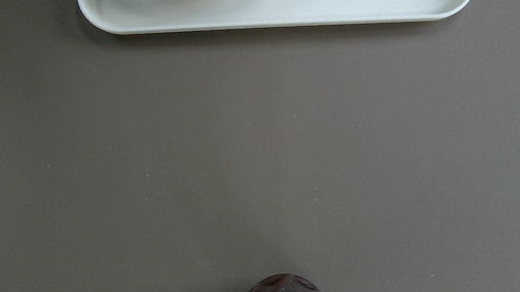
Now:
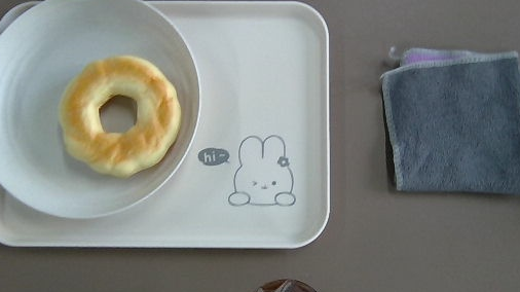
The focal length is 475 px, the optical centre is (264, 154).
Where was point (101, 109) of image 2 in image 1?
out of view
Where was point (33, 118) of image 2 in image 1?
out of view
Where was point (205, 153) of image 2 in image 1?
out of view
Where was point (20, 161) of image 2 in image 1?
out of view
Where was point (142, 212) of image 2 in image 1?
out of view
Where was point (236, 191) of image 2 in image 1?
out of view
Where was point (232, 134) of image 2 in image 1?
out of view
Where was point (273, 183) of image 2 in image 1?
out of view
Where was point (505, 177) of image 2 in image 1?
out of view
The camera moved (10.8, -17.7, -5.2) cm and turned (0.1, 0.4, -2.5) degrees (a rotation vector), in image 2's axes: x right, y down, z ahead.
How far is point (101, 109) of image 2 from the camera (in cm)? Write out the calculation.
In image 1: out of view, so can't triangulate
Estimated depth ≈ 43.1 cm
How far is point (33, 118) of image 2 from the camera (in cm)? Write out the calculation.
In image 1: out of view, so can't triangulate
Estimated depth ≈ 43.5 cm
